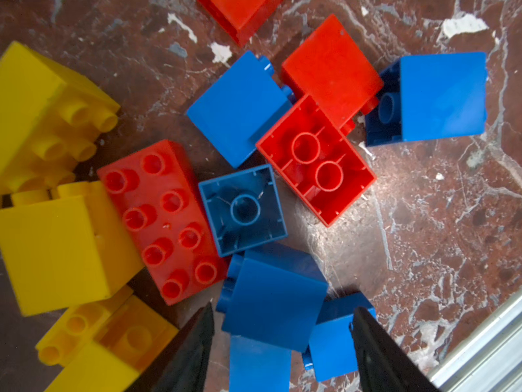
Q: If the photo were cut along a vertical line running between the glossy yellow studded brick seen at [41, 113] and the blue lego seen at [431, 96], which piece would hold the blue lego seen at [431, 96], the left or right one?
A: Right.
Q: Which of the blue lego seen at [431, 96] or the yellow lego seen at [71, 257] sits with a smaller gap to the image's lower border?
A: The yellow lego.
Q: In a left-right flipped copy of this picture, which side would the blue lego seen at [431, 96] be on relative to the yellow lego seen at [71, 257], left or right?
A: Left.
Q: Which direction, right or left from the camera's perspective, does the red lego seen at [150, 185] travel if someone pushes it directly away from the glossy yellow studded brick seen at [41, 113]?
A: Right.
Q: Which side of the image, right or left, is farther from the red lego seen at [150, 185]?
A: Right.
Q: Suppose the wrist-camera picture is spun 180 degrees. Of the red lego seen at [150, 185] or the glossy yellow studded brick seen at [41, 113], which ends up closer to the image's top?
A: The red lego.
